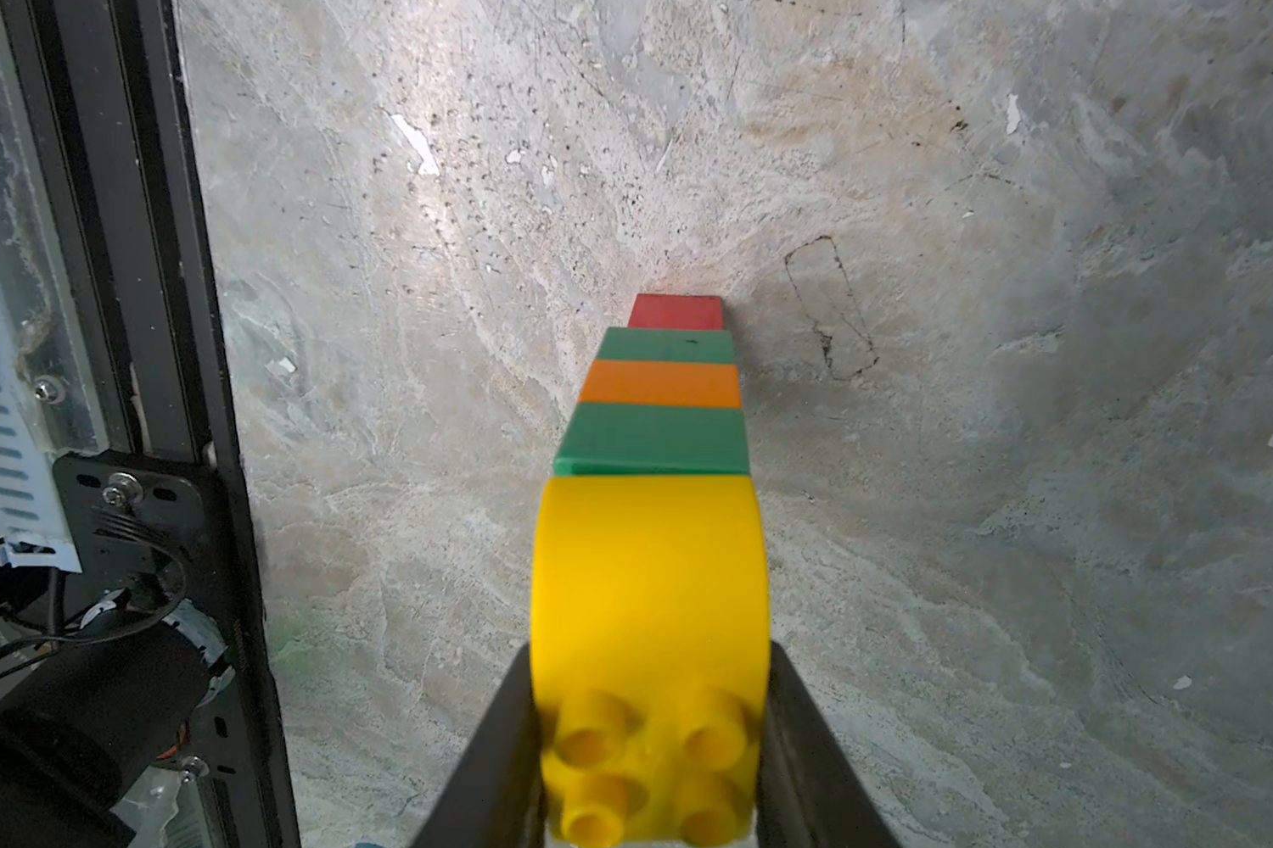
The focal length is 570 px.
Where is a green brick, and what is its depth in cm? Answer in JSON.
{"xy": [621, 437], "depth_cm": 10.0}
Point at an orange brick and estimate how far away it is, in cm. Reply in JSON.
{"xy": [666, 384], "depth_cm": 11.7}
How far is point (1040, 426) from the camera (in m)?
0.231
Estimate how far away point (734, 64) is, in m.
0.191
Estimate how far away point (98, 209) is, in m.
0.224
